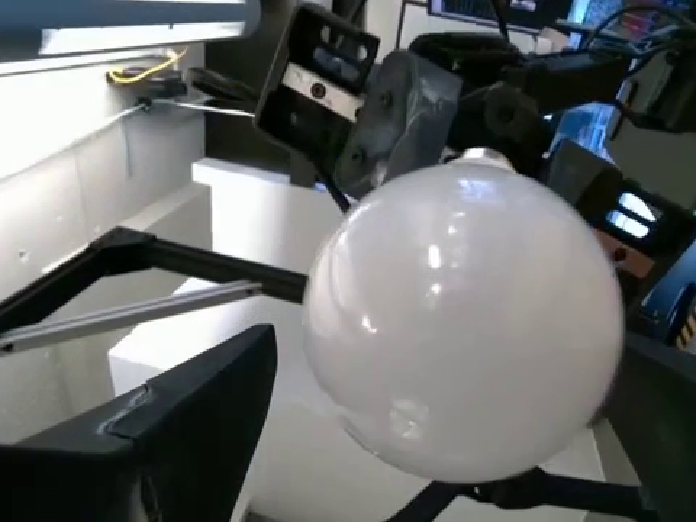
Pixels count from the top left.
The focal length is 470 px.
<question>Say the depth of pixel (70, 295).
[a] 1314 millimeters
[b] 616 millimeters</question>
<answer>[b] 616 millimeters</answer>
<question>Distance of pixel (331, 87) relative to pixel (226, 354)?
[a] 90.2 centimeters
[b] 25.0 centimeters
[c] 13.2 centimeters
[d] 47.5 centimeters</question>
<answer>[c] 13.2 centimeters</answer>
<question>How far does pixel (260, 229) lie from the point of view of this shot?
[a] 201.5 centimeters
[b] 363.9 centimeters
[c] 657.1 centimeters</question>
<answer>[b] 363.9 centimeters</answer>
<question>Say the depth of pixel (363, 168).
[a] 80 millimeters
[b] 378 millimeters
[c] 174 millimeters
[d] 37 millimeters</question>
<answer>[c] 174 millimeters</answer>
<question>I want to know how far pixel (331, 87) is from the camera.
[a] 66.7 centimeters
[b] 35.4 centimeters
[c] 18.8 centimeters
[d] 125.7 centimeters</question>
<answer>[c] 18.8 centimeters</answer>
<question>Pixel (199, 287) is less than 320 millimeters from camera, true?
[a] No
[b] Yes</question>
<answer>[a] No</answer>
